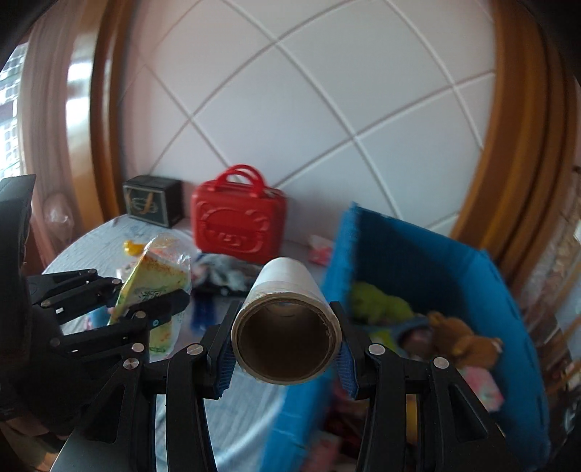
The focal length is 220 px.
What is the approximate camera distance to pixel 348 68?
19.98 inches

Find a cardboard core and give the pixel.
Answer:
(286, 330)

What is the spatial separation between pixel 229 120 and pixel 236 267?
20.22 inches

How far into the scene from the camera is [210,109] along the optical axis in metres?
0.669

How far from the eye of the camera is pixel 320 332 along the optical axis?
4.17 inches

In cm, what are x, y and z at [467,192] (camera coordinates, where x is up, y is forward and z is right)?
(19.9, 59.6, 65.4)

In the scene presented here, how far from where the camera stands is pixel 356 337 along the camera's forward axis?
8.5 cm

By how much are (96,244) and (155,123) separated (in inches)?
22.42

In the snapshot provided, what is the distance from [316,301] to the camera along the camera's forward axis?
84 mm

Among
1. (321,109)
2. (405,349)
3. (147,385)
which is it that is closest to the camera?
(147,385)

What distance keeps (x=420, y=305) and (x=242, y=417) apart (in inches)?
21.46

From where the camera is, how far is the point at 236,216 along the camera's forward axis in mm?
645

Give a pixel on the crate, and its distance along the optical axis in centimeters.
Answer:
(435,261), 49.1 centimeters

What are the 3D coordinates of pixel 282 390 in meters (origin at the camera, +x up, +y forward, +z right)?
(-0.307, 0.415, -0.007)

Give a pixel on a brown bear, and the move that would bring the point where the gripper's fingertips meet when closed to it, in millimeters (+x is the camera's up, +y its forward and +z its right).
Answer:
[464, 341], offset (-129, 146, 314)

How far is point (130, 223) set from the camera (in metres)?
0.848

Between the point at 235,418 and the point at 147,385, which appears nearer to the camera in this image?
the point at 147,385

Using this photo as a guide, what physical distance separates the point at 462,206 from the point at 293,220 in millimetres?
628

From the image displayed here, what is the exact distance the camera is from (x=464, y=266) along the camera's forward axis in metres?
0.461

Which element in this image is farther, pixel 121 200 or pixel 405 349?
pixel 121 200
